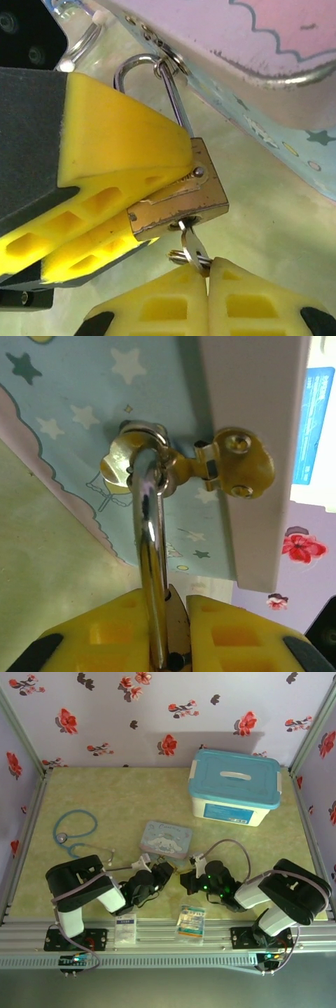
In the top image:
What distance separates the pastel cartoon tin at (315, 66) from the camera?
49 millimetres.

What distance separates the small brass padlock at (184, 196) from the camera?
89 millimetres.

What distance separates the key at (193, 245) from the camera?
89 millimetres.

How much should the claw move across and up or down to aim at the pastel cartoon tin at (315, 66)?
17 millimetres right and 65 millimetres up.

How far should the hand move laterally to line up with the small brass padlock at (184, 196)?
7 millimetres left.

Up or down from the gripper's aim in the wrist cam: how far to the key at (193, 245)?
11 millimetres up.

